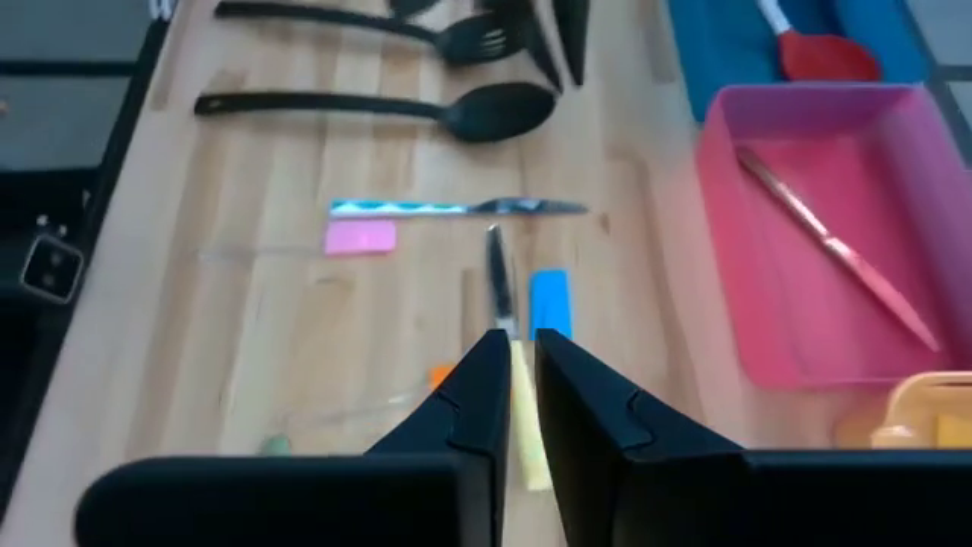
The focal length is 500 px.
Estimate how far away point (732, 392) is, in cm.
38.1
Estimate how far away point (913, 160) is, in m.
0.428
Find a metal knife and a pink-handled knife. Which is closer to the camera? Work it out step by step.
Metal knife: at (524, 394), depth ≈ 37.3 cm
Pink-handled knife: at (869, 275), depth ≈ 41.2 cm
Depths: 37.3 < 41.2
Closer to the camera: metal knife
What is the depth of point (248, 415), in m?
0.369
